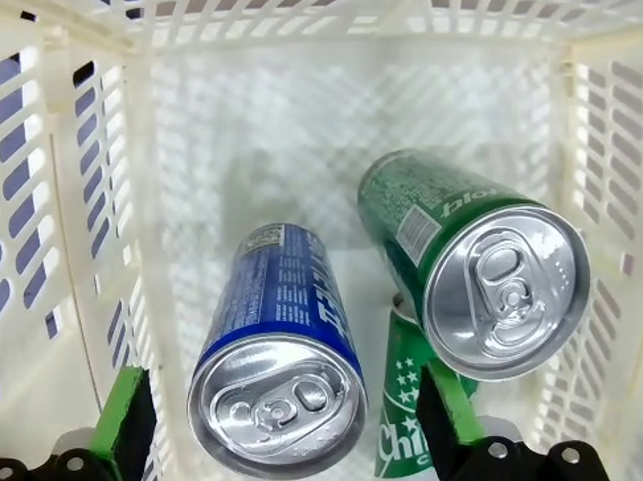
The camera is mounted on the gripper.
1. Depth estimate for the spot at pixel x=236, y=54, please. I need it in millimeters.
The depth is 223mm.
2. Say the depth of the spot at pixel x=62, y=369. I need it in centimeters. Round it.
Around 14cm.
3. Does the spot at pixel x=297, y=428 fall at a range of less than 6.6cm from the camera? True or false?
False
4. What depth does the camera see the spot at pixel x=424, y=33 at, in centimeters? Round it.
Roughly 22cm from the viewpoint.
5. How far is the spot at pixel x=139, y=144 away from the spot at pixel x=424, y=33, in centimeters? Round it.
Approximately 15cm.
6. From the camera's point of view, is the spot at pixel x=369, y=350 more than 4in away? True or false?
True
